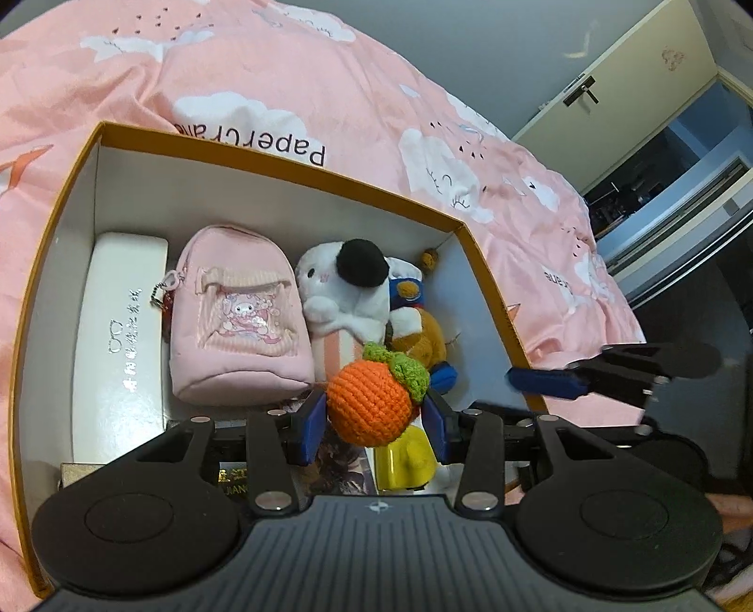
If you could just squeeze the orange crocheted fruit at (x=372, y=408) through an opening, would the pink mini backpack at (x=239, y=336) make it through that same opening? No
Would the orange crocheted fruit at (x=372, y=408) slide through a gap that the pink mini backpack at (x=239, y=336) only barely fits through? Yes
